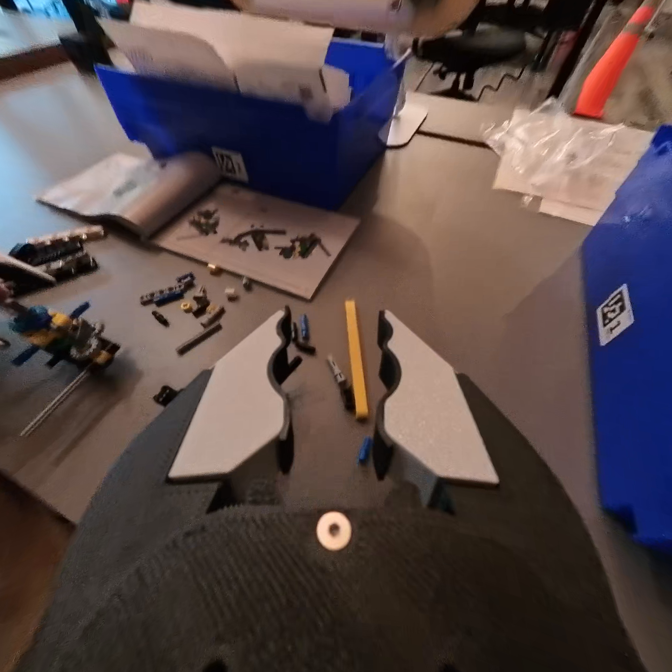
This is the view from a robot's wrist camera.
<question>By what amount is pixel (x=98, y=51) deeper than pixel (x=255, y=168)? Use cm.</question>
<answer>24.7</answer>
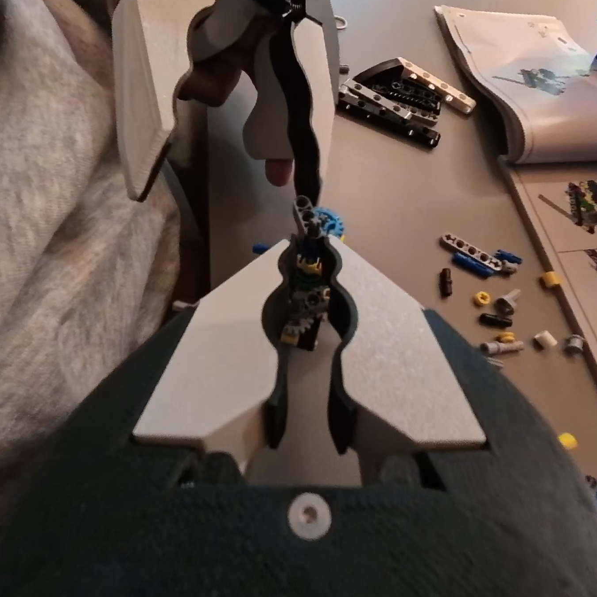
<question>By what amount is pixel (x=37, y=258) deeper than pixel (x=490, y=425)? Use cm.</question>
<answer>6.7</answer>
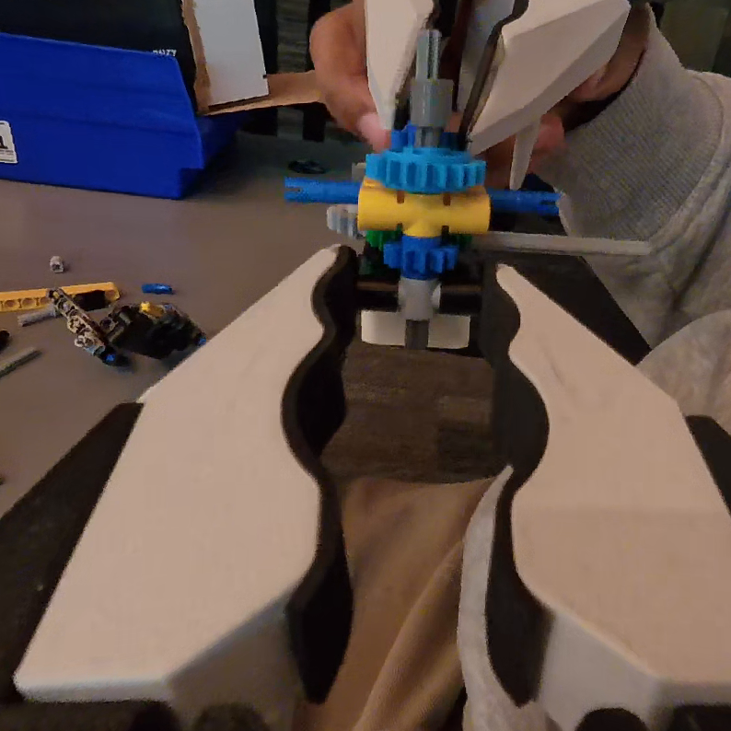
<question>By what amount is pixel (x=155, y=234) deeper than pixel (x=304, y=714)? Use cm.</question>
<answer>26.4</answer>
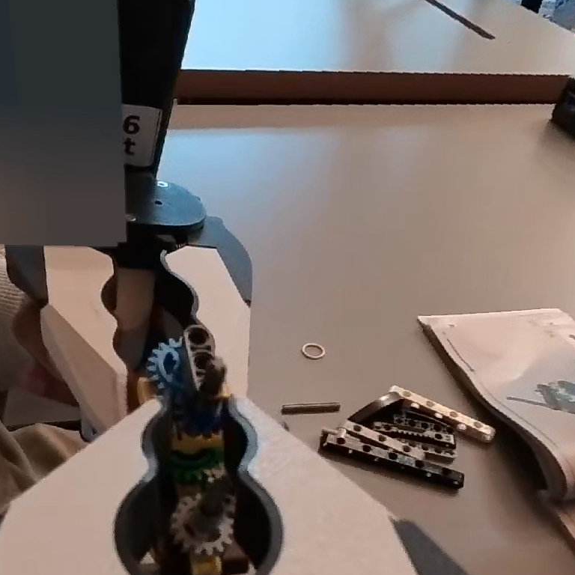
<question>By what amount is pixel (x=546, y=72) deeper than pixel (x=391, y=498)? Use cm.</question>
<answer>62.8</answer>
